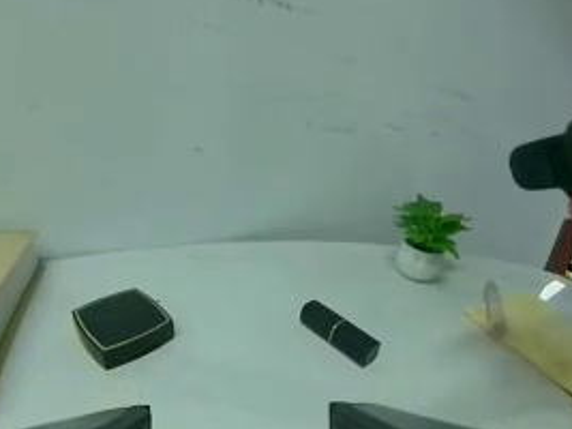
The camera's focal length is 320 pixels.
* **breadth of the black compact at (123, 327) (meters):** 0.068
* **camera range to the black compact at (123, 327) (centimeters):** 23.9
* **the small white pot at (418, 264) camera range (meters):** 0.370
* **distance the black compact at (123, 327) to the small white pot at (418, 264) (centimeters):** 33.8
